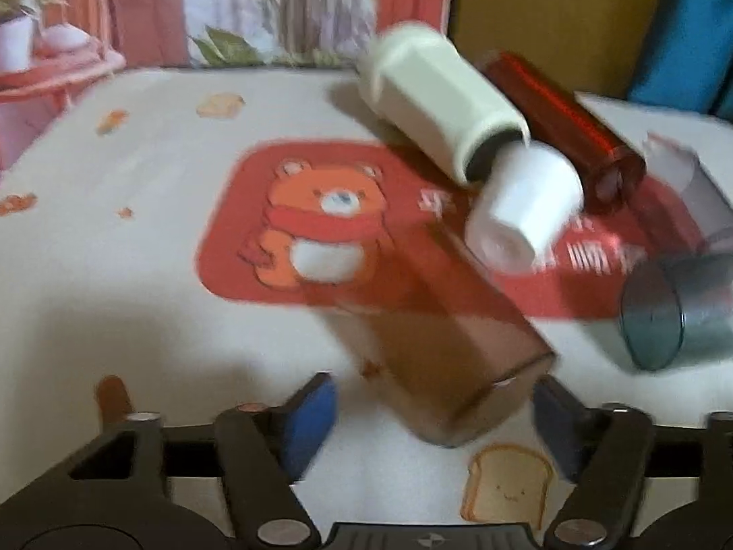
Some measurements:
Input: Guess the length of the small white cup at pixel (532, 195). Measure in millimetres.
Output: Probably 86 millimetres.
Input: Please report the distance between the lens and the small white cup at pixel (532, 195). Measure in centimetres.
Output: It's about 29.7 centimetres away.
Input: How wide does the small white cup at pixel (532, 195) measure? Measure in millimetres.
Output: It's about 57 millimetres across.
